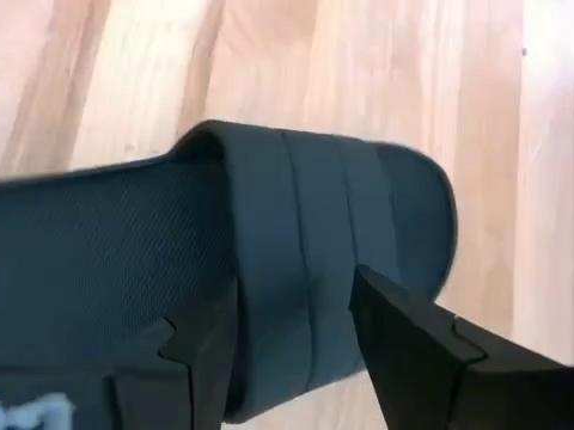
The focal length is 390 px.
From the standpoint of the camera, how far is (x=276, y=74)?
0.182 metres

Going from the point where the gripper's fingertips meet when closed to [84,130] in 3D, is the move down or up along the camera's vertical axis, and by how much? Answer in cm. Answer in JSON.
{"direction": "up", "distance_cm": 5.3}

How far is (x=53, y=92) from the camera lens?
144mm

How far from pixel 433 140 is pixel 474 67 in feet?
0.187

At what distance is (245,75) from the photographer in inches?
6.94

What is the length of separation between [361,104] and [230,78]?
0.224 feet

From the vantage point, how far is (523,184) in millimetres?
235

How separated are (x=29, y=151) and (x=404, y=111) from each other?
0.578 ft

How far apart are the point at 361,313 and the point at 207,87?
4.74 inches

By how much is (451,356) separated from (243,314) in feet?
0.198

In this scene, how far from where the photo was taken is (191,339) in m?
0.063

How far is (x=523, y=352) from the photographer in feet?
0.209

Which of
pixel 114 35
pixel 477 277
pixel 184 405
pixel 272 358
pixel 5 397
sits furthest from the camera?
pixel 477 277

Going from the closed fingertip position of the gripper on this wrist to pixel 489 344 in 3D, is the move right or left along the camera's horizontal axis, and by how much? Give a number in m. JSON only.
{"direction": "right", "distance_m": 0.031}

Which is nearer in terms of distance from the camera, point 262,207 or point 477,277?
point 262,207

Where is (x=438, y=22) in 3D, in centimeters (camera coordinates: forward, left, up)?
(22.5, -8.5, 10.9)

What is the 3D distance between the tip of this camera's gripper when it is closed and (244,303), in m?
0.015

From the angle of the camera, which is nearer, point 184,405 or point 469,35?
point 184,405

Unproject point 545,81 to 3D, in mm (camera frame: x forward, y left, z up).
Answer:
(253, -161, 83)

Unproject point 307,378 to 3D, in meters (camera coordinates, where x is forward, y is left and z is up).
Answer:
(0.124, -0.006, -0.052)

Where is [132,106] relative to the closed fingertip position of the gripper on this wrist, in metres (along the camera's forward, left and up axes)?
(0.046, 0.066, 0.064)

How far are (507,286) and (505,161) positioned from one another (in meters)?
0.071

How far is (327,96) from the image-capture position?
19.1 cm

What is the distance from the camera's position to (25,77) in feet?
0.462

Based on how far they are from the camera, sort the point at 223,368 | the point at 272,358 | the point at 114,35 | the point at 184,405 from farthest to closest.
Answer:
the point at 114,35
the point at 272,358
the point at 223,368
the point at 184,405

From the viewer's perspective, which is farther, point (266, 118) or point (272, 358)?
point (266, 118)

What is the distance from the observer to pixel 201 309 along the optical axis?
0.247 ft
